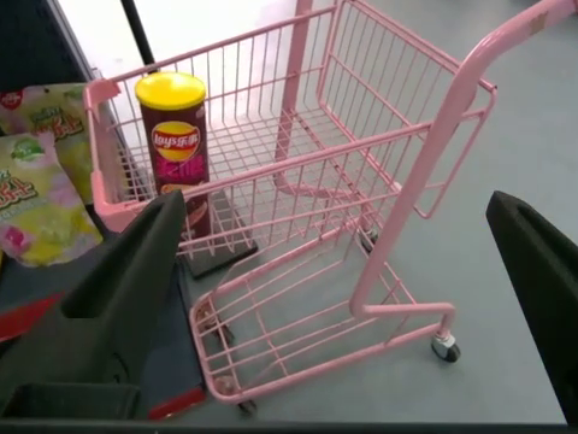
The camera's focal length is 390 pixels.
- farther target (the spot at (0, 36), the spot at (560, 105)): the spot at (560, 105)
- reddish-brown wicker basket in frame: 0
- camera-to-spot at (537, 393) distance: 0.948 metres
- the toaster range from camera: not in view
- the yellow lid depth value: 0.415 metres
